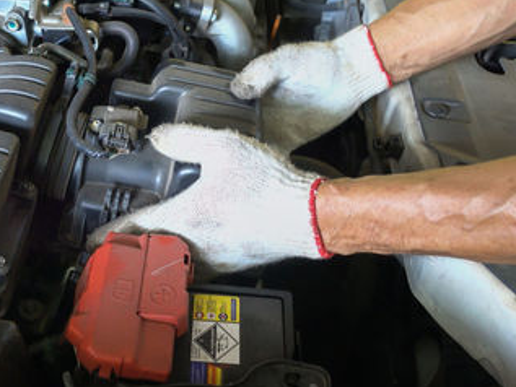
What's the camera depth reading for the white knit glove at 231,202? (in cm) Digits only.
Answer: 55.3
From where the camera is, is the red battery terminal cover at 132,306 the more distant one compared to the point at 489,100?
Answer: no
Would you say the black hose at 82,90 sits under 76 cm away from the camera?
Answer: yes
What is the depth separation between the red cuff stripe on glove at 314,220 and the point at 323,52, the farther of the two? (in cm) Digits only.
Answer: 13.4
